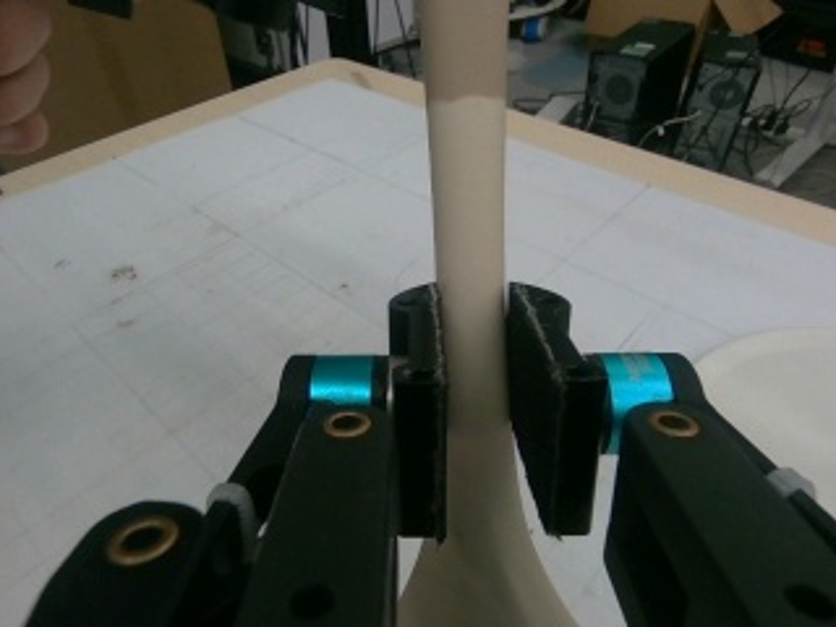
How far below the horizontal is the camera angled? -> 42°
